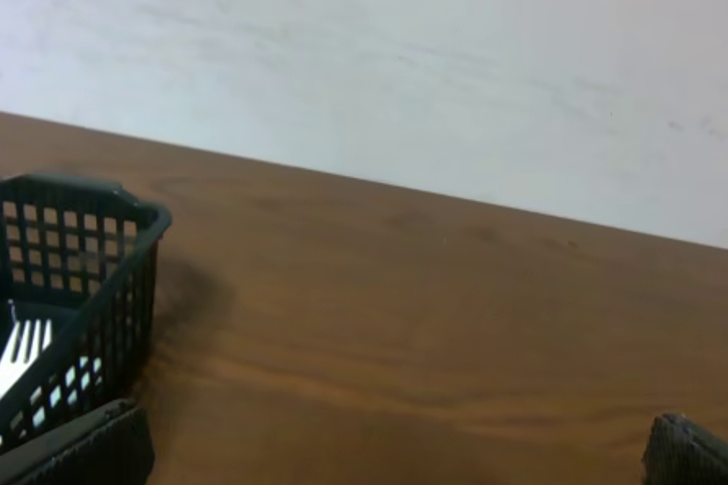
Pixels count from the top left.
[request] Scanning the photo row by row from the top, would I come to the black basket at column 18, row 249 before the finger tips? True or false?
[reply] True.
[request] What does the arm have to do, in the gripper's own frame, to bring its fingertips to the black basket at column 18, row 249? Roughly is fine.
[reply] Move 0.24 m to the left, 0.06 m down and 0.23 m forward.
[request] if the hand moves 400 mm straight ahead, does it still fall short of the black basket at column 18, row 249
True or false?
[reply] False
